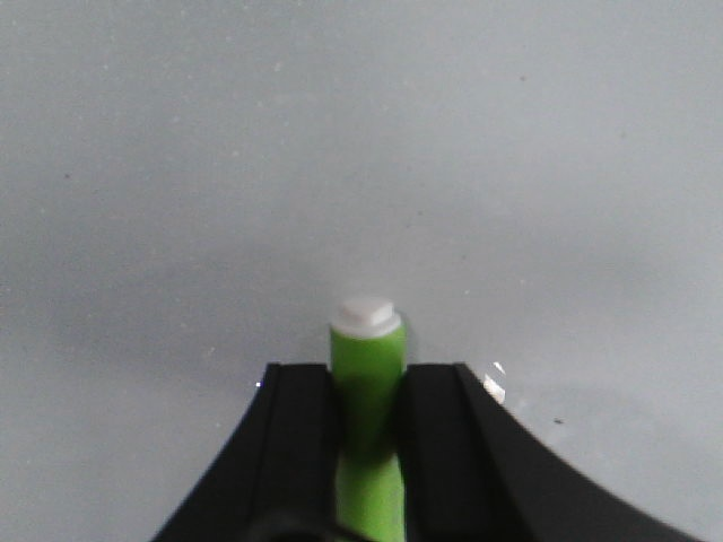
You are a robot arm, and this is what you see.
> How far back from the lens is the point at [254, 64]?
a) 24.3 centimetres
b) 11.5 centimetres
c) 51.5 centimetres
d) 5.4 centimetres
b
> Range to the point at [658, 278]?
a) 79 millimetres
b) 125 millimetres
b
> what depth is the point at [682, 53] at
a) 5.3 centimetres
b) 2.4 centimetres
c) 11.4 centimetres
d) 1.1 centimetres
c
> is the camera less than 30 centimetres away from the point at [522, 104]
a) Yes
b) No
a
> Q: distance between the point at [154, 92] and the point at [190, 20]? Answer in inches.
0.6 inches
